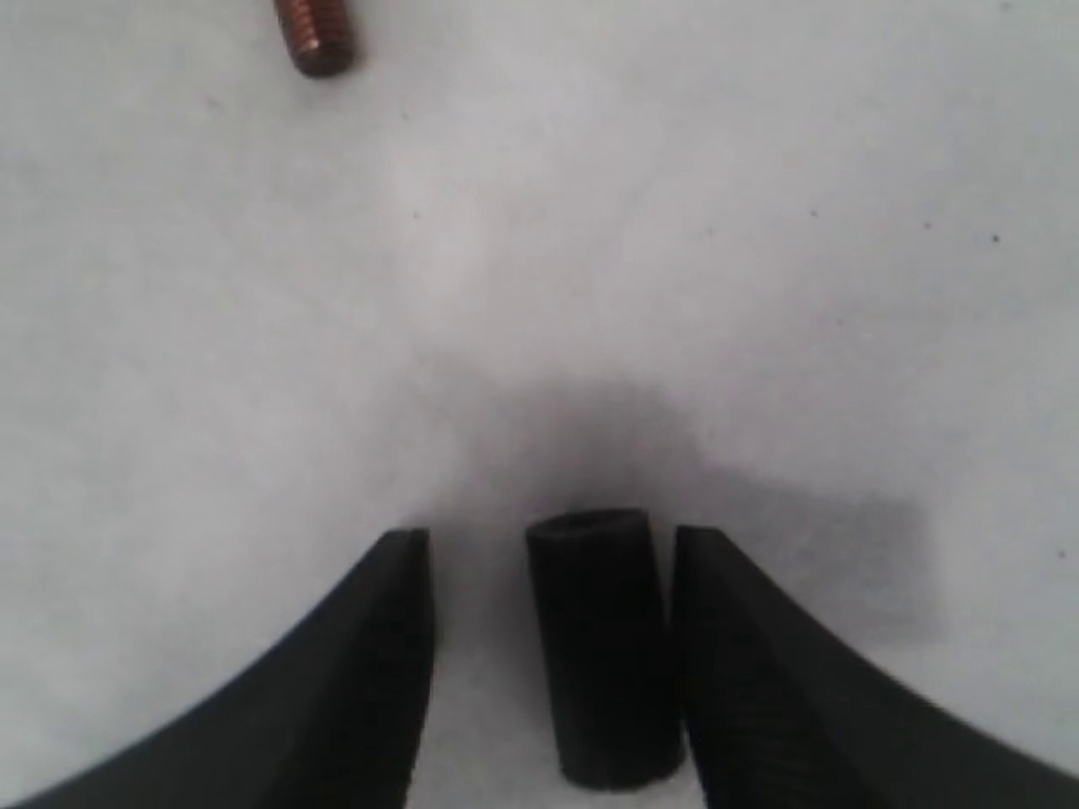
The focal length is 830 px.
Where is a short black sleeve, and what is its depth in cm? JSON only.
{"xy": [604, 666], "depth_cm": 10.3}
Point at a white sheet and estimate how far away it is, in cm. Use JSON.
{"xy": [759, 255], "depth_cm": 12.3}
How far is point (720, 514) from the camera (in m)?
0.122
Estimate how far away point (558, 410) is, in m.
0.120
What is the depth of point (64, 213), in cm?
11.6
